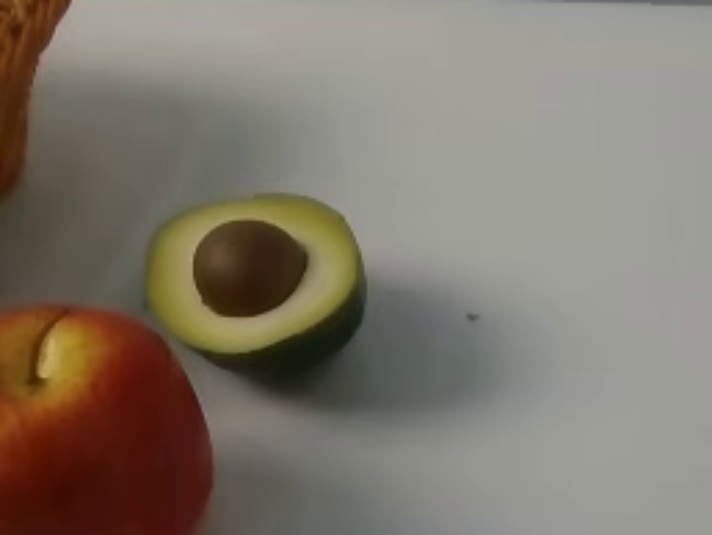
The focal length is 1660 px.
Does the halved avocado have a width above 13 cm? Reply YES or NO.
NO

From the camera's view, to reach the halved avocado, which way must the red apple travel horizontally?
right

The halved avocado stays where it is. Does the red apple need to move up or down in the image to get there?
up

